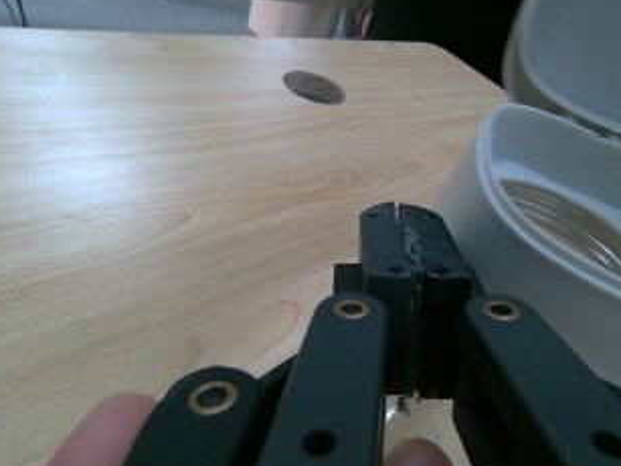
So how far away from us is the spot at (385,183) in this picture?
=> 0.268 metres
How far is the spot at (203,47) from me, looking through this camera?
=> 0.334 metres
depth from camera for the spot at (417,229)
=> 0.100 metres
